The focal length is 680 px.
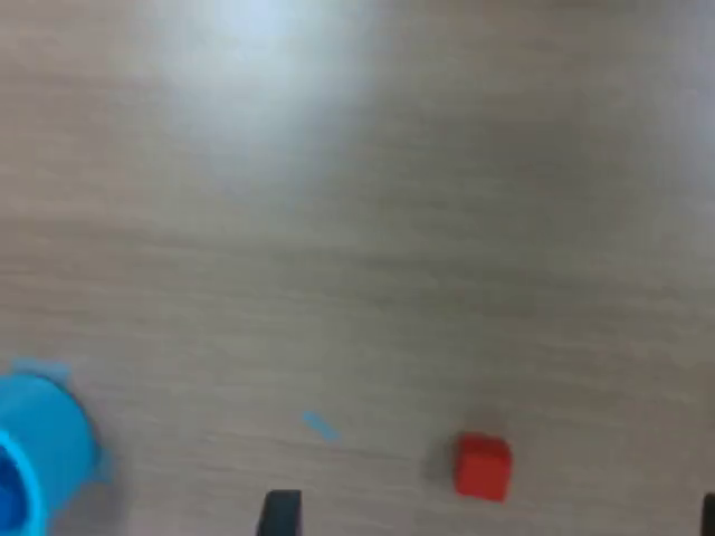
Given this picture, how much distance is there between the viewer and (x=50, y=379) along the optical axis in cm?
38.6

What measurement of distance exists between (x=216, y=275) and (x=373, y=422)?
0.119m

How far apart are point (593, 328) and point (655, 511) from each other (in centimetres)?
11.0

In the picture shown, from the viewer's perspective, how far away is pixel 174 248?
1.212 ft

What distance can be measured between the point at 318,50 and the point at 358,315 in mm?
139

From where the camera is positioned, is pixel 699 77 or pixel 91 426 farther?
pixel 91 426

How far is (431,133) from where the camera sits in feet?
1.156

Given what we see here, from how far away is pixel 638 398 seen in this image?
1.209ft

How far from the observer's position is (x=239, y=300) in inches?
14.64

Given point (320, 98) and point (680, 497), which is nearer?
point (320, 98)

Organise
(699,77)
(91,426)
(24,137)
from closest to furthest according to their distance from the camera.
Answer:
(699,77), (24,137), (91,426)

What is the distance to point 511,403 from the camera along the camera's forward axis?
37.3cm

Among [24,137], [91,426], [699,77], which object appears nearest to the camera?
[699,77]

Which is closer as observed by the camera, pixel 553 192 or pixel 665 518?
pixel 553 192

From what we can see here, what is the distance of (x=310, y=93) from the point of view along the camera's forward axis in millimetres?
353

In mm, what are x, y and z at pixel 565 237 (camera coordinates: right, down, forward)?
(109, -17, 357)

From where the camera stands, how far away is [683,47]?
33.9 cm

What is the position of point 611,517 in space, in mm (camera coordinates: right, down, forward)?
(141, 137, 380)

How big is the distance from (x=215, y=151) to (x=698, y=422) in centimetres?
29.5

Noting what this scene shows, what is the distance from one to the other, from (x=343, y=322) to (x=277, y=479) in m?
0.099

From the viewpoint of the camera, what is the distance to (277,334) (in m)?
0.374

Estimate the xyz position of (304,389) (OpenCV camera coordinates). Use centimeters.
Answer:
(-2.9, 6.6, 37.8)

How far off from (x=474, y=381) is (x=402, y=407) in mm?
42
